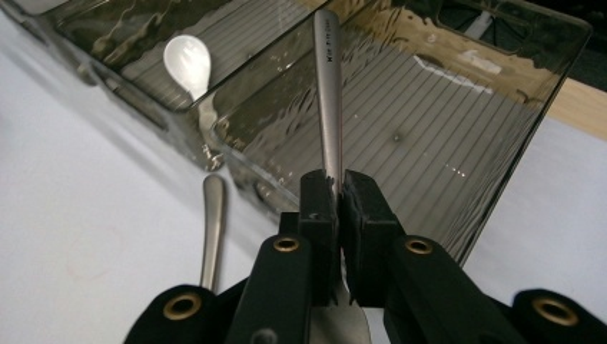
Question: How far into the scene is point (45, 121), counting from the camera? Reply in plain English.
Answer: In camera coordinates, point (45, 121) has a depth of 0.293 m.

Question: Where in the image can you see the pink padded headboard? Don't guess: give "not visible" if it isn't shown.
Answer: not visible

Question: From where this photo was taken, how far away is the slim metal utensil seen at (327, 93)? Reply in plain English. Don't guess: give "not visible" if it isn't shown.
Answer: The slim metal utensil seen at (327, 93) has a depth from the camera of 0.112 m.

